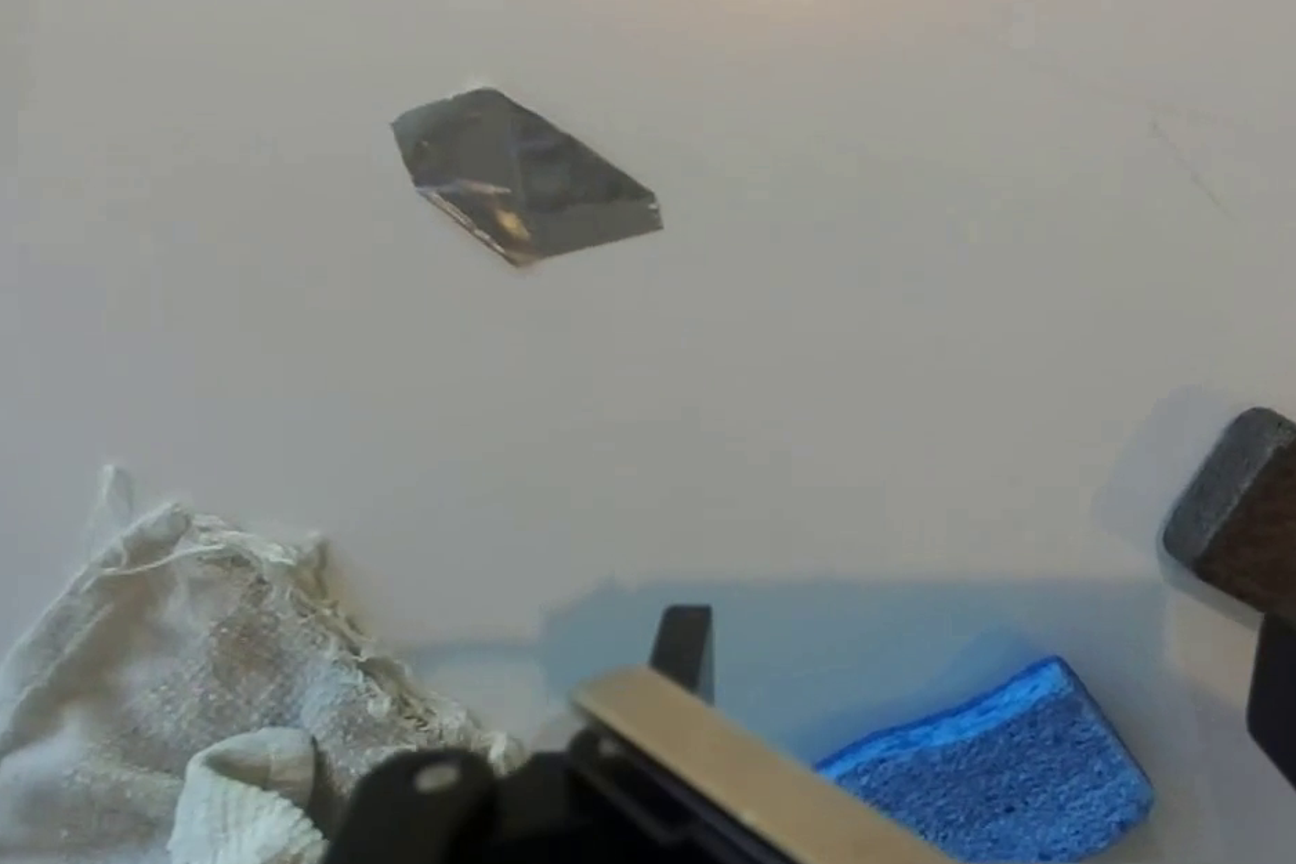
blue sponge (x, y)	(1013,774)
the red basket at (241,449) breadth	No red basket visible
small grey scrap (x, y)	(522,180)
